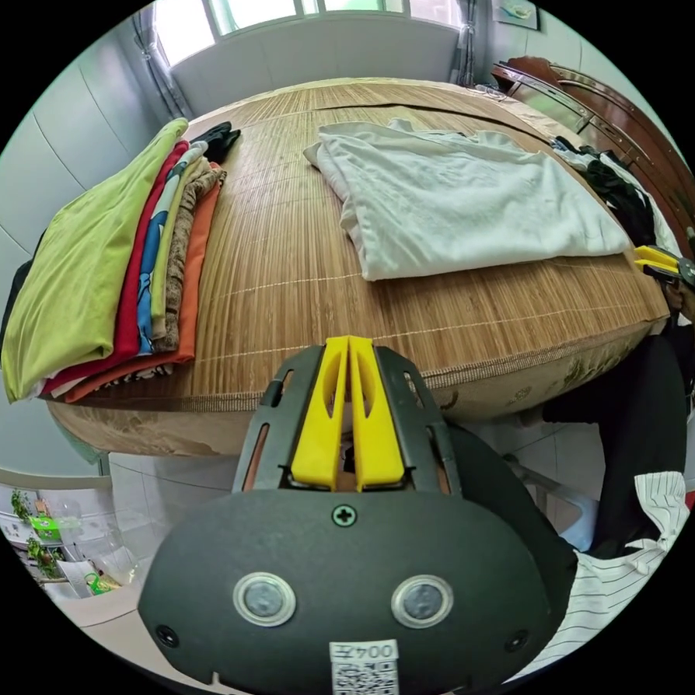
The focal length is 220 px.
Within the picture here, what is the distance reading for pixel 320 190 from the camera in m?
0.49

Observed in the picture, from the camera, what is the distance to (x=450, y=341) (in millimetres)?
340

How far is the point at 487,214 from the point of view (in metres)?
0.41

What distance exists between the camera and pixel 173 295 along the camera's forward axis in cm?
32.9

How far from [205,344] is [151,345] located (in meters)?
0.11

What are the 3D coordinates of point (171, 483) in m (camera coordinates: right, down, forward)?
(-1.458, 1.135, 1.249)

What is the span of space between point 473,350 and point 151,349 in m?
0.52

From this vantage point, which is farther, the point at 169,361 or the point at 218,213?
the point at 218,213

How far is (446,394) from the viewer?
0.34 metres

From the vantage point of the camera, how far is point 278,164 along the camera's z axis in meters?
0.56

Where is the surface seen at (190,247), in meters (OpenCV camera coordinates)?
(-0.379, -0.242, 0.417)

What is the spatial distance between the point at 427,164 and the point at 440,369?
59.1cm

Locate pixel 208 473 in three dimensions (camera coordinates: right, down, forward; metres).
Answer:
(-1.036, 0.945, 1.289)

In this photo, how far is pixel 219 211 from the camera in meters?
0.51

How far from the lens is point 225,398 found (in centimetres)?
32.8

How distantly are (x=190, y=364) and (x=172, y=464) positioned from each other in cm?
177.0

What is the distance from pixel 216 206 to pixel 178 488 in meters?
1.99

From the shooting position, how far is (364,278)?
35.8 centimetres

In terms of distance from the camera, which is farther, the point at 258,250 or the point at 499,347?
the point at 258,250

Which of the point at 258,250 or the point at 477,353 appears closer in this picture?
the point at 477,353

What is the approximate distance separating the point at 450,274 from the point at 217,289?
1.553 ft
